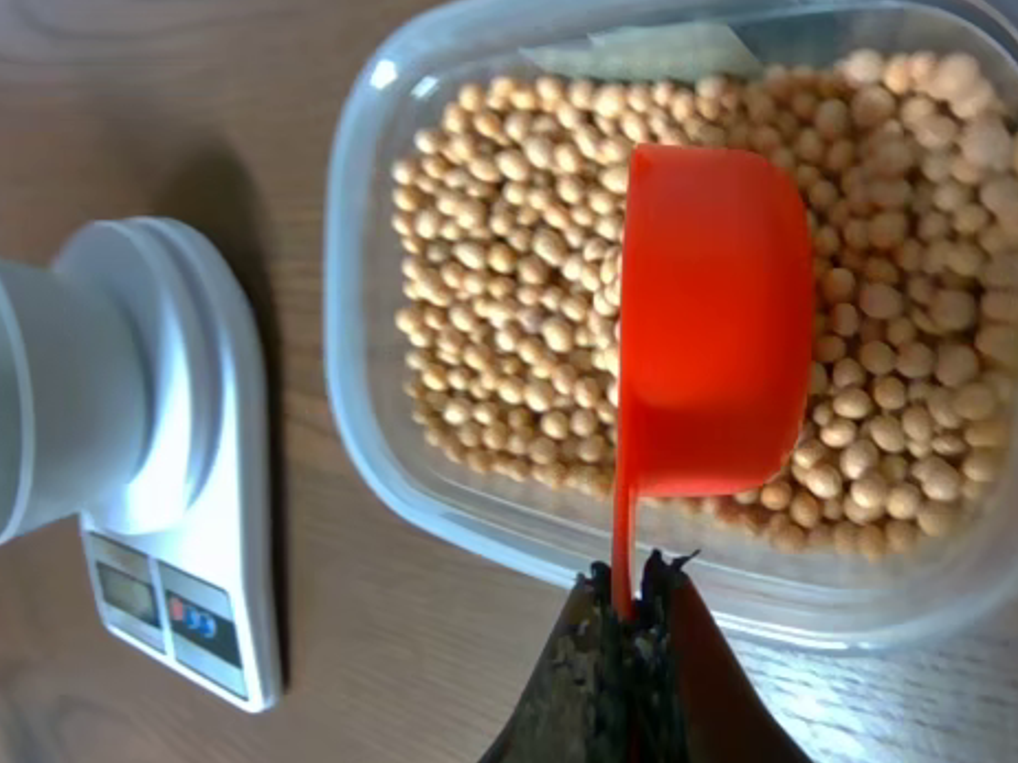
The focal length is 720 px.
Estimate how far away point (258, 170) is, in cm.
30.9
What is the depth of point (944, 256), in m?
0.122
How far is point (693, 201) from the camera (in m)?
0.102
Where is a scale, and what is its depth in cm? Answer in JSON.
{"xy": [174, 533], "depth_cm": 32.9}
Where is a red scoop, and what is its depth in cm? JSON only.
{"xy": [717, 253], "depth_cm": 9.9}
